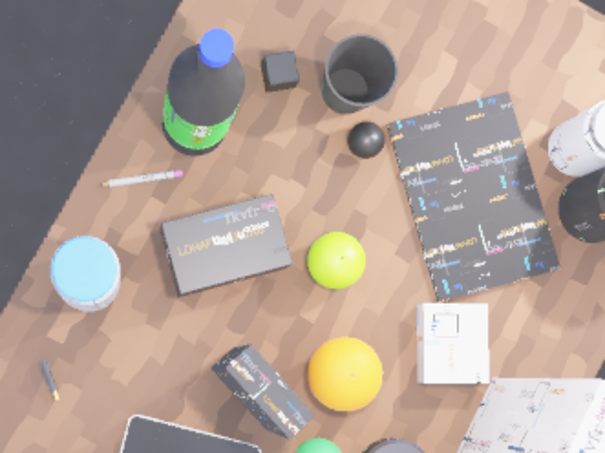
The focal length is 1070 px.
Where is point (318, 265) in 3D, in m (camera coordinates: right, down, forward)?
(0.018, 0.044, 1.198)

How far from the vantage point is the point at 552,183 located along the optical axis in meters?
1.31

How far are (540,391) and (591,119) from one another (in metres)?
0.30

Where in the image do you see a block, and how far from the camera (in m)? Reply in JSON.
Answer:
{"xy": [280, 72], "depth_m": 1.235}

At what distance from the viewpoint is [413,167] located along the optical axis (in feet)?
4.18

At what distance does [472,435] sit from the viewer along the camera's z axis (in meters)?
1.23

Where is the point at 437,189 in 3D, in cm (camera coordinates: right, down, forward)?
(15.5, -4.2, 127.4)

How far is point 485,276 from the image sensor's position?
49.99 inches

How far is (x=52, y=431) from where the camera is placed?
3.847 feet

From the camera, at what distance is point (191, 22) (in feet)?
4.14

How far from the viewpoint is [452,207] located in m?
1.27

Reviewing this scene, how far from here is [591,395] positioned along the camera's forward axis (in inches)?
39.00
